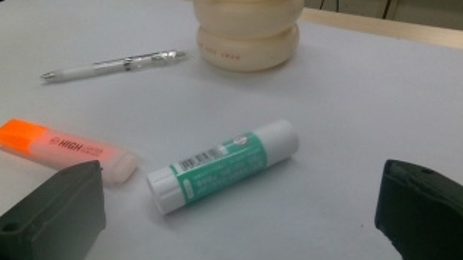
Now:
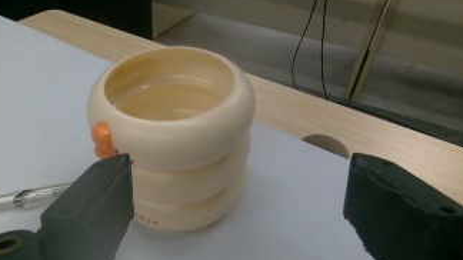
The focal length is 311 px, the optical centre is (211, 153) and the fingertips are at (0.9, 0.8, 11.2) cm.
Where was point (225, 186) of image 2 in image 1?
[288, 26]
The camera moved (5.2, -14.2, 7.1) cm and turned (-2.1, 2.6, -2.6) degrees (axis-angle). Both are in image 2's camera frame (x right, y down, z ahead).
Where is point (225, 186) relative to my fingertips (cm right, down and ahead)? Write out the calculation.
In image 1: (288, 26)
Lens distortion: small
Without the rotation = (288, 26) rotated by (2.1, -2.6, 2.6) degrees = (280, 17)
Parallax in y = 17 − 186 = -169 px
Pixels from centre = 17 − 153 = -136 px
Depth = (focal length × move down − pixels from centre × move ahead) ÷ parallax = (311 × (-14.2) − (-136) × 7.1) ÷ (-169) = (-4416.2 − (-965.6)) ÷ (-169) = -3450.6 ÷ (-169) = 20.4 cm
Right of the camera = (x − centre x) × depth ÷ focal length = (225 − 211) × 20.4 ÷ 311 = 0.9 cm
Down from the camera = (y − centre y) × depth ÷ focal length = (186 − 153) × 20.4 ÷ 311 = 2.2 cm
Offset = (right, down, depth) − fingertips = (0.9, 2.2, 20.4) − (0.9, 0.8, 11.2) = (0.0, 1.4, 9.2) cm
Between the fingers? no
